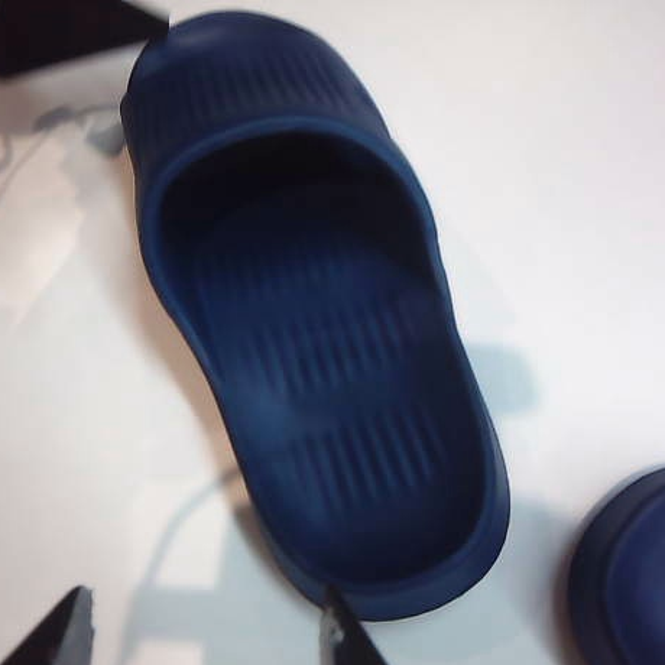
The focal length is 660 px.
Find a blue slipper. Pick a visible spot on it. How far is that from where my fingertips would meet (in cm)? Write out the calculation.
Where the fingertips would meet: pixel (207, 600), depth ≈ 9.6 cm
Blue slipper: pixel (291, 252), depth ≈ 25.7 cm
Forward = object depth − fingertip depth = 25.7 − 9.6 = 16.1 cm
Right of the fingertips ≈ 1.8 cm
Down from the fingertips ≈ -7.4 cm
Straight-line distance = √(forward² + right² + down²) = √(16.1² + 1.8² + (-7.4)²) = 17.8 cm
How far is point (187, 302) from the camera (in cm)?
24.6
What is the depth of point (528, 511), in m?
0.225
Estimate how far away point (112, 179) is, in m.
0.329
